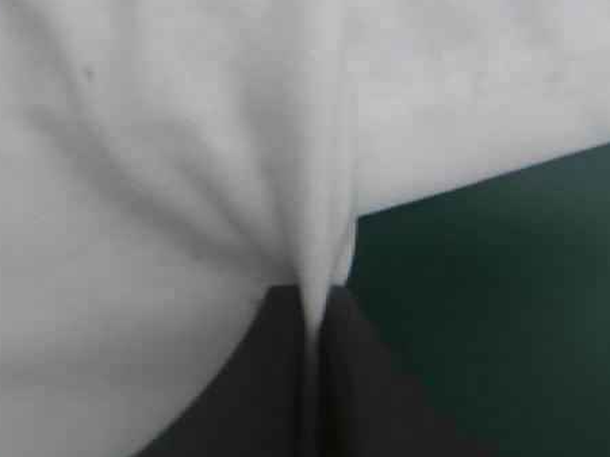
* **range to the surface at [348, 357]:** 9.4 centimetres.
* **the table at [548, 314] observed depth:** 15.8 centimetres.
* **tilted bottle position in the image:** Not found.
